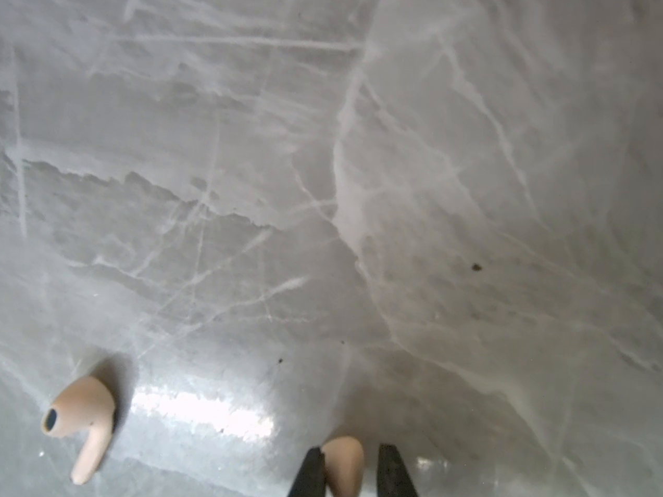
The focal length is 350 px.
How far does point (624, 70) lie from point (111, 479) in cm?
18.8

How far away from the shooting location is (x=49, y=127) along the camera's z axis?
0.350ft

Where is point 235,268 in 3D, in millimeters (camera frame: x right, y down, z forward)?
(-28, 6, 104)

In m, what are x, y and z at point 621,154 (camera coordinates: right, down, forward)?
(0.079, -0.024, 0.094)

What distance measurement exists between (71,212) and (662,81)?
169 mm

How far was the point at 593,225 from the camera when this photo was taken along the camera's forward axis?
95 mm

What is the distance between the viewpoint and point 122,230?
10.7 centimetres

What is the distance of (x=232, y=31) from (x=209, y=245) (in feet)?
0.183

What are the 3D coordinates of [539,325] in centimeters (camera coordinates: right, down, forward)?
(6.0, 2.1, 9.8)

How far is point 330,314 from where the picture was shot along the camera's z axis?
0.337ft

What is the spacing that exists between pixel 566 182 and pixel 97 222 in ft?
0.443

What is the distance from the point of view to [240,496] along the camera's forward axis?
108 mm

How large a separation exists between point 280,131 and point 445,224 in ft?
0.172

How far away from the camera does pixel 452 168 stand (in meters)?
0.098

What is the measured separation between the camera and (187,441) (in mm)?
108

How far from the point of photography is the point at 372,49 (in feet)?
0.323

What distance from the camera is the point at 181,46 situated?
0.337 ft

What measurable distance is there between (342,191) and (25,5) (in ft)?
0.335
